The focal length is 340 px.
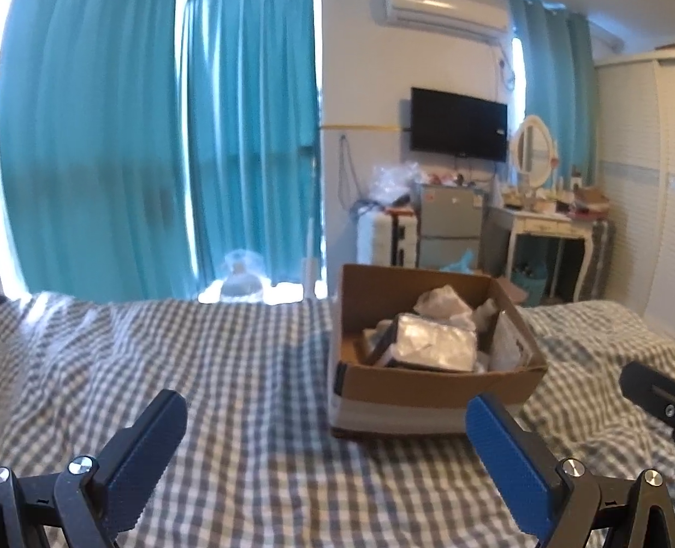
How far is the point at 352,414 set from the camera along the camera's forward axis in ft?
0.963

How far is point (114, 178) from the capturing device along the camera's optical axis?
3.939 feet

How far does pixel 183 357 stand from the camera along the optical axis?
1.402 ft

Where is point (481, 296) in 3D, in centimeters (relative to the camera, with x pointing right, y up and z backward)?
(20.1, -2.9, -43.9)

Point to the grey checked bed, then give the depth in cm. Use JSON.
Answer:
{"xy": [245, 450], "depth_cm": 29.9}

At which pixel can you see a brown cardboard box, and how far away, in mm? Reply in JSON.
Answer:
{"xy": [436, 387], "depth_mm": 274}

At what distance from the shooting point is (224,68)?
6.039 ft

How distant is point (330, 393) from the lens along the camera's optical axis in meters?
0.296

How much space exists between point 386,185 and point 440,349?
1.685 meters

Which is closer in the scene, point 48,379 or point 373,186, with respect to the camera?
point 48,379

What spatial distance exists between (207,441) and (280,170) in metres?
2.022

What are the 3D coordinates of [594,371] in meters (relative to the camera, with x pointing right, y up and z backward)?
(0.382, -0.134, -0.374)

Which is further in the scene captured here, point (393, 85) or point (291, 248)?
point (291, 248)

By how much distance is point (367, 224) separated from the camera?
187.5 centimetres

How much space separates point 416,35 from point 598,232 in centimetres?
179.3

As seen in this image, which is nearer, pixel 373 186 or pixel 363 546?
pixel 363 546

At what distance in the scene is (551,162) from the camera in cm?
196.8

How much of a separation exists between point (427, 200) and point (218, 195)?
4.343 feet

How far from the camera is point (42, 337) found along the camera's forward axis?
1.301 feet

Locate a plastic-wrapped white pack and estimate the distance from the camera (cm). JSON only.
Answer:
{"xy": [436, 343], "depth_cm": 28.7}
